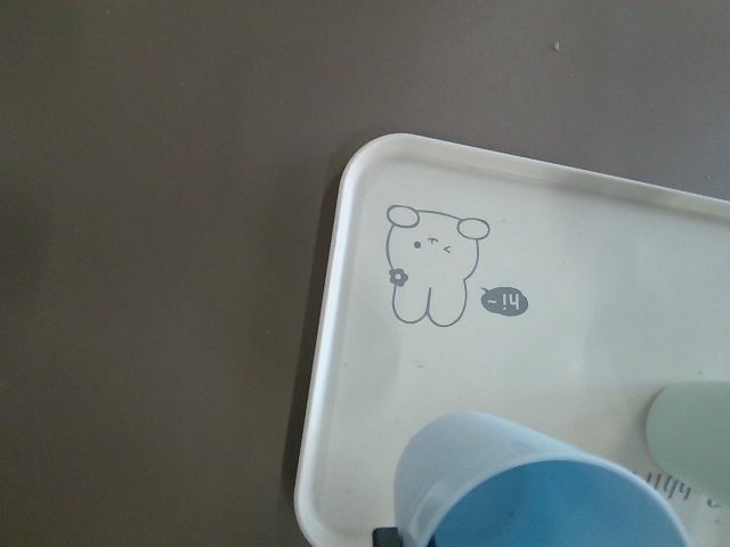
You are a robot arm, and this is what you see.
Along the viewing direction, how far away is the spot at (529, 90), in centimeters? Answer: It's about 31.1 cm away.
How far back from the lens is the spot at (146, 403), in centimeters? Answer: The camera is 25.8 cm from the spot at (146, 403).
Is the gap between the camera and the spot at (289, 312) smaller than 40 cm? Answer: Yes
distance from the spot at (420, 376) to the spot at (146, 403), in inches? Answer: It comes to 5.5 in.
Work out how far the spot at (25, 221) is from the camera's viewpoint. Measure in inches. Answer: Roughly 9.9 in.
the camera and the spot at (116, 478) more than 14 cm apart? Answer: Yes
